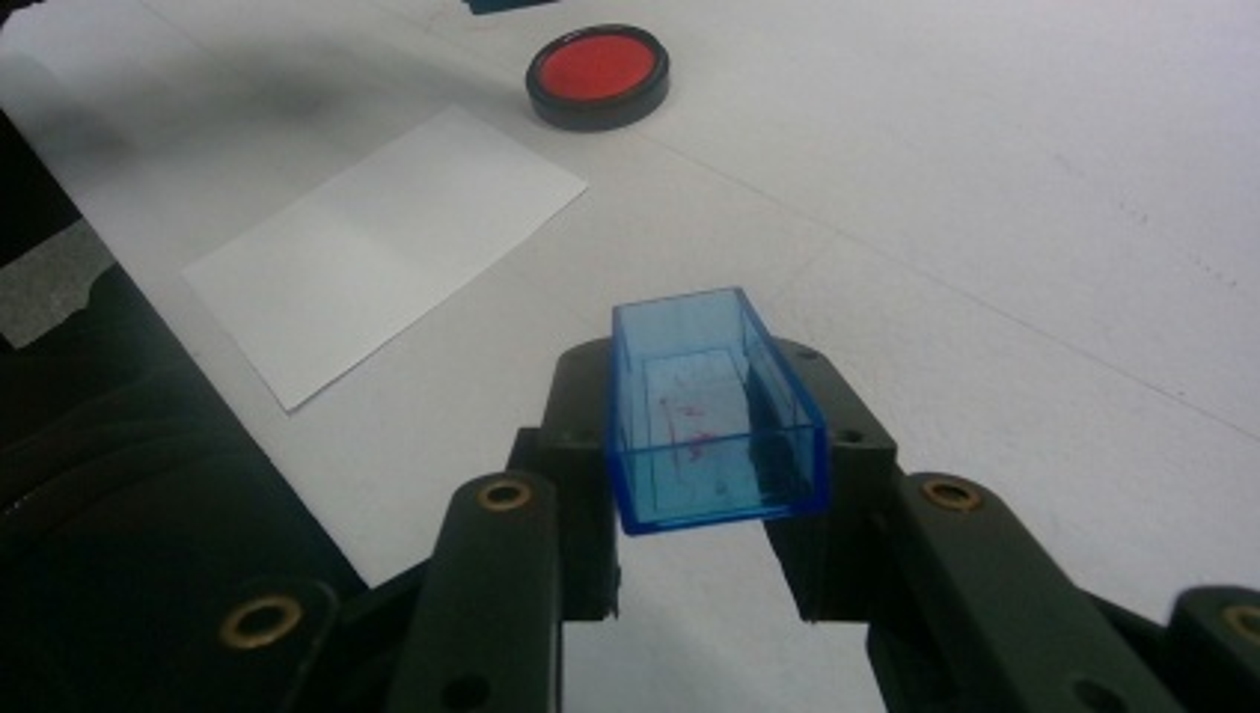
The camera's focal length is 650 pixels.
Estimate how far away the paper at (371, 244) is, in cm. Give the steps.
Actual size ≈ 14.4 cm
Opposite edges: (237, 340), (516, 143)
Size in pixels = √((516 - 237)² + (340 - 143)²) = 342 px
Depth = focal length × actual size / size in pixels = 650 × 14.4 / 342 = 27.4 cm
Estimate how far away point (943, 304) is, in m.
0.221
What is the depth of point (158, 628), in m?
0.173
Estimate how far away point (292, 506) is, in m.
0.204
